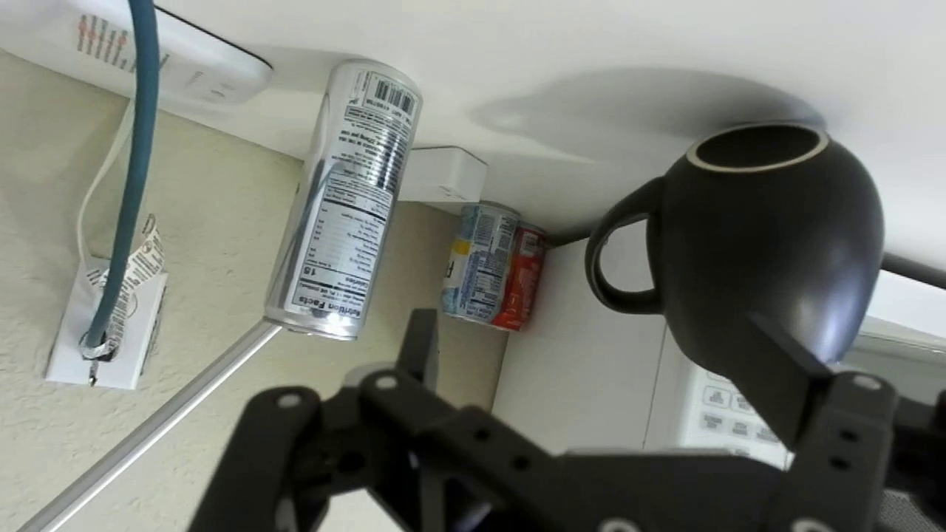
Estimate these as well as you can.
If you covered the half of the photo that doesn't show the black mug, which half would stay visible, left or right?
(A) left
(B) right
B

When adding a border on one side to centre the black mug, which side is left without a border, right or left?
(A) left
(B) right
A

